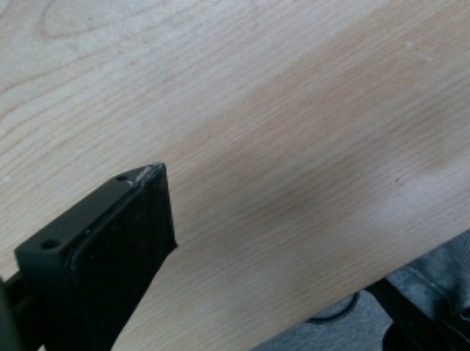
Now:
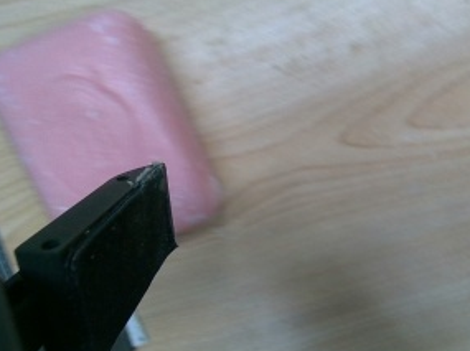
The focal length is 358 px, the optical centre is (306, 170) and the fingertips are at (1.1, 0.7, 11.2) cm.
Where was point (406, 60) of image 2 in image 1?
out of view
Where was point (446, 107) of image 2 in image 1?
out of view
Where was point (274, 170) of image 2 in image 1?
out of view
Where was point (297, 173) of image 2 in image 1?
[7, 94]
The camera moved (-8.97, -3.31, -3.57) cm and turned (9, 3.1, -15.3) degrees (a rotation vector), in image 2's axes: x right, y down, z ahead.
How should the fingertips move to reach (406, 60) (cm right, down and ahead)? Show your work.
Same point in image 1: out of view, so can't triangulate
Depth ≈ 14.4 cm
Right of the camera = (x − centre x) × depth / focal length = (406 − 306) × 14.4 / 358 = 4.0 cm
Down from the camera = (y − centre y) × depth / focal length = (60 − 170) × 14.4 / 358 = -4.4 cm
Offset = (right, down, depth) − fingertips = (4.0, -4.4, 14.4) − (1.1, 0.7, 11.2) = (2.9, -5.1, 3.2) cm
Between the fingers? no
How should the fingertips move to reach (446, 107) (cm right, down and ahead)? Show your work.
Same point in image 1: out of view, so can't triangulate
Depth ≈ 14.7 cm
Right of the camera = (x − centre x) × depth / focal length = (446 − 306) × 14.7 / 358 = 5.7 cm
Down from the camera = (y − centre y) × depth / focal length = (107 − 170) × 14.7 / 358 = -2.6 cm
Offset = (right, down, depth) − fingertips = (5.7, -2.6, 14.7) − (1.1, 0.7, 11.2) = (4.6, -3.3, 3.5) cm
Between the fingers? no
